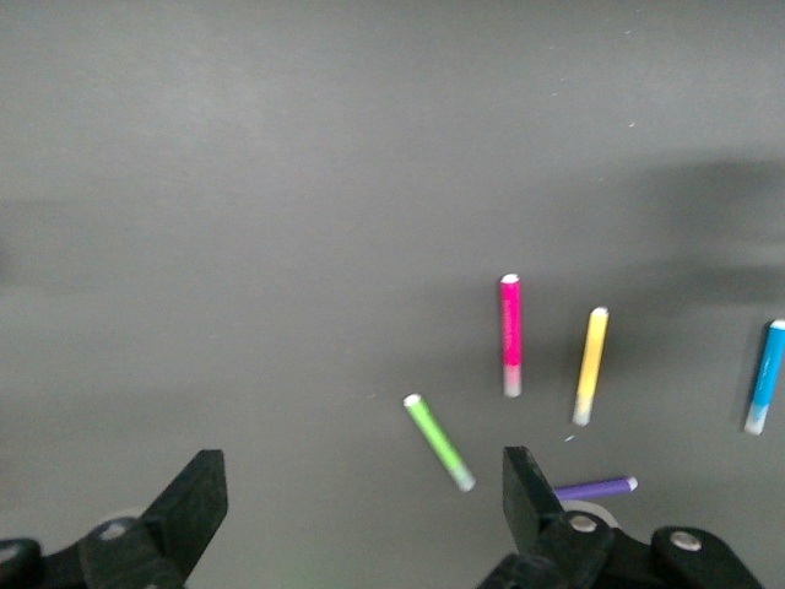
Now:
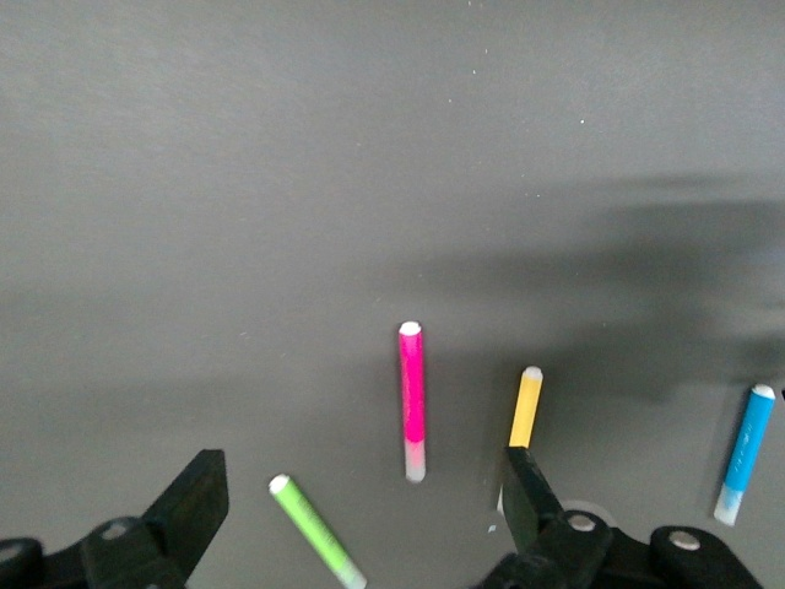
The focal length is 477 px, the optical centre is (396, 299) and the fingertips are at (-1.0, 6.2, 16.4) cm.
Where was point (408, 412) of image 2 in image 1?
[508, 343]
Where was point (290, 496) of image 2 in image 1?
[420, 410]
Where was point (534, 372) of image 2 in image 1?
[601, 311]
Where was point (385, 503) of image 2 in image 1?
[489, 416]
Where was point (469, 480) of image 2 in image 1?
[553, 396]
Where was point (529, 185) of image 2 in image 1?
[594, 172]
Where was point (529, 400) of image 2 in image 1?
[597, 334]
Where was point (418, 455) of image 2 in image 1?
[515, 376]
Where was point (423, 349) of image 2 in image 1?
[520, 294]
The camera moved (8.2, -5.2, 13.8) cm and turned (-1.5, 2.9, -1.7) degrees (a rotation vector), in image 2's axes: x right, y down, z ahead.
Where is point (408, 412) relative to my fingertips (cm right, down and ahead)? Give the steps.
Same point in image 1: (508, 343)
Lens distortion: small
Corrected for the turn = (508, 343) rotated by (1.5, -2.9, 1.7) degrees = (481, 333)
Disparity in y = 333 - 412 = -79 px
Pixels from centre = 333 - 299 = 34 px
Depth = (focal length * move down - pixels from centre * move ahead) / disparity = (477 * (-5.2) - 34 * 13.8) / (-79) = (-2480.4 - 469.2) / (-79) = -2949.6 / (-79) = 37.3 cm
Right of the camera = (x - centre x) * depth / focal length = (408 - 396) * 37.3 / 477 = 0.9 cm
Down from the camera = (y - centre y) * depth / focal length = (412 - 299) * 37.3 / 477 = 8.8 cm
From the fingertips = (right, down, depth) - fingertips = (0.9, 8.8, 37.3) - (-1.0, 6.2, 16.4) = (1.9, 2.6, 20.9) cm
Is that point where the fingertips would close? no
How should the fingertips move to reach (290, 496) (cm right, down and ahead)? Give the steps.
Same point in image 1: (420, 410)
Lens distortion: small
Corrected for the turn = (420, 410) rotated by (1.5, -2.9, 1.7) degrees = (393, 397)
Disparity in x = 393 - 290 = 103 px
Pixels from centre = 393 - 396 = -3 px
Depth = (focal length * move right - pixels from centre * move ahead) / disparity = (477 * 8.2 - (-3) * 13.8) / 103 = (3911.4 - (-41.4)) / 103 = 3952.8 / 103 = 38.4 cm
Right of the camera = (x - centre x) * depth / focal length = (290 - 396) * 38.4 / 477 = -8.5 cm
Down from the camera = (y - centre y) * depth / focal length = (496 - 299) * 38.4 / 477 = 15.9 cm
From the fingertips = (right, down, depth) - fingertips = (-8.5, 15.9, 38.4) - (-1.0, 6.2, 16.4) = (-7.5, 9.7, 22.0) cm
Is that point where the fingertips would close? no
